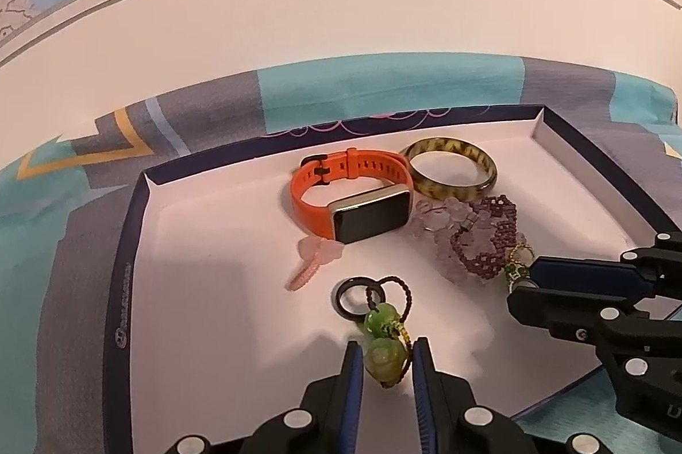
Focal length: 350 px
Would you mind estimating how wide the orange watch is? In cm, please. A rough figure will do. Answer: 6 centimeters
